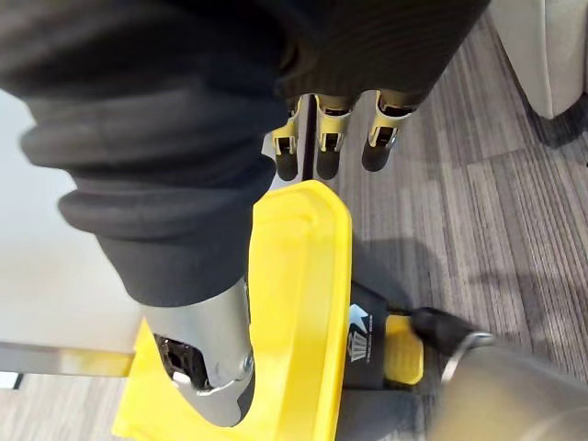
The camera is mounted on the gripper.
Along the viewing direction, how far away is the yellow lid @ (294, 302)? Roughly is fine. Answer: approximately 28 centimetres
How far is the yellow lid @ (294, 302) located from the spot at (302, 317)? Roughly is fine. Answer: approximately 2 centimetres
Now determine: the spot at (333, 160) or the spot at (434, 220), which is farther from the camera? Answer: the spot at (434, 220)
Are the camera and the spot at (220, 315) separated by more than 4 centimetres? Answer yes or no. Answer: yes
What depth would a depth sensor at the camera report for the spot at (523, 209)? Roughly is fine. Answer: approximately 54 centimetres
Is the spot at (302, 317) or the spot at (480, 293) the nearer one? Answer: the spot at (302, 317)
